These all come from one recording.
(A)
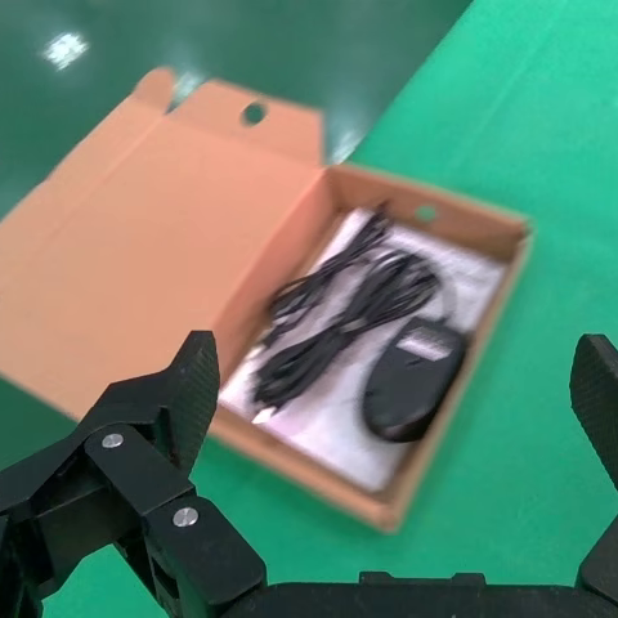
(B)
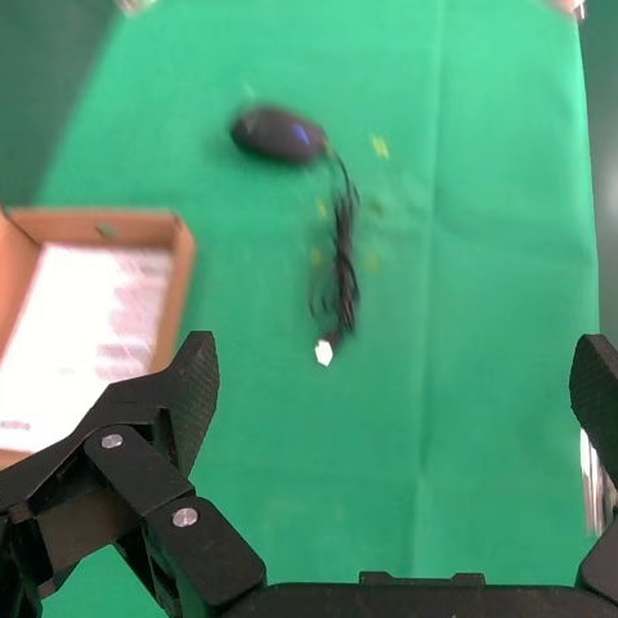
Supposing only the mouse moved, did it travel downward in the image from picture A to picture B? no
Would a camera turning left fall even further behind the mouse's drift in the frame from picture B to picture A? yes
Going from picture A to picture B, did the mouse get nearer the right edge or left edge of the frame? left edge
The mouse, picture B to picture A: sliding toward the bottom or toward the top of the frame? toward the bottom
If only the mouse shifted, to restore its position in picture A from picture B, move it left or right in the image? right
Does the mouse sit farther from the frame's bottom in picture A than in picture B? no
